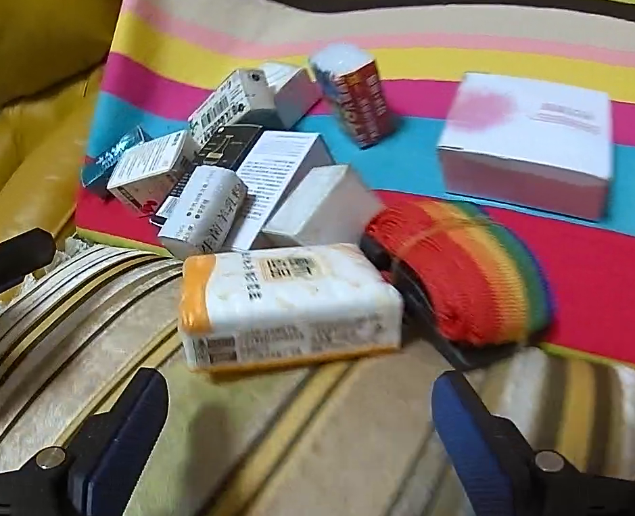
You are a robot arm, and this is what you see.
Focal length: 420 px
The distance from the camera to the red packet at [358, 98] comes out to 223mm.
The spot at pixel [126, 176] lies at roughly 270mm from the camera.
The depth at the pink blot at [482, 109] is 193mm.
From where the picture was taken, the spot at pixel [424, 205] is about 162mm away.
